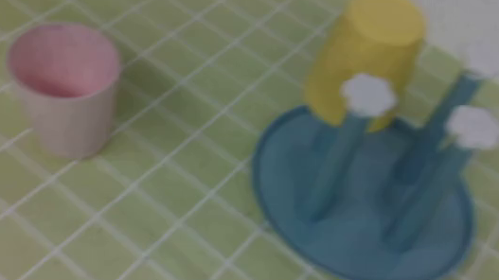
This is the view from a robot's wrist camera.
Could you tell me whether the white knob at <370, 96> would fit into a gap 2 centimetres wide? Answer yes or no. No
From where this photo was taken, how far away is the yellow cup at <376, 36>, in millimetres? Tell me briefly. The range from the camera to the yellow cup at <376, 36> is 394 millimetres.
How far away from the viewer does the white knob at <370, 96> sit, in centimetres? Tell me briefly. Measured from the camera, the white knob at <370, 96> is 35.9 centimetres away.
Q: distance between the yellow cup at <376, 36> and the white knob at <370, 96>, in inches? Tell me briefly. Between the yellow cup at <376, 36> and the white knob at <370, 96>, the distance is 2.3 inches.
